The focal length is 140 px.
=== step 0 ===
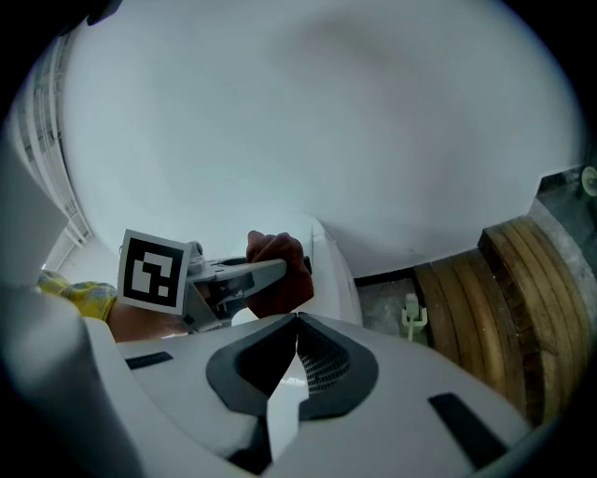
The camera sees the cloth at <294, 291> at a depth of 201 millimeters.
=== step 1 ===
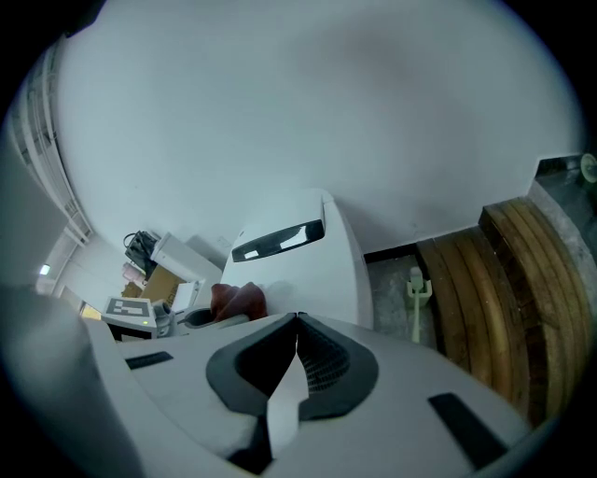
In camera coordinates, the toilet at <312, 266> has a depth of 258 millimeters.
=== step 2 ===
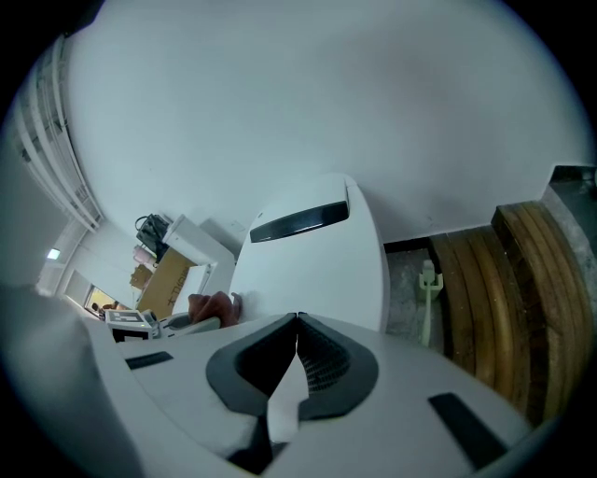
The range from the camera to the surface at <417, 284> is 459 millimeters.
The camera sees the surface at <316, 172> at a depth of 430 millimeters.
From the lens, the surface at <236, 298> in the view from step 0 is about 145 millimeters away.
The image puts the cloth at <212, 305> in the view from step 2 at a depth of 220 millimeters.
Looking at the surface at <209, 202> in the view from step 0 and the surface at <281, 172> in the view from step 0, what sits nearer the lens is the surface at <281, 172> in the view from step 0.
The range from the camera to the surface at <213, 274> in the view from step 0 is 127 millimeters.
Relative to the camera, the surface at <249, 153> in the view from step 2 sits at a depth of 419 millimeters.
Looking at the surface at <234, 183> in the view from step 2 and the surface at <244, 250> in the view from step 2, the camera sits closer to the surface at <244, 250> in the view from step 2.
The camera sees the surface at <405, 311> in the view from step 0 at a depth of 419 millimeters.
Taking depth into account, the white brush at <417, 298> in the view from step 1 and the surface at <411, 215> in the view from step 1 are 299 millimeters apart.
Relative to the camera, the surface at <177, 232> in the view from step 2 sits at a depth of 584 millimeters.
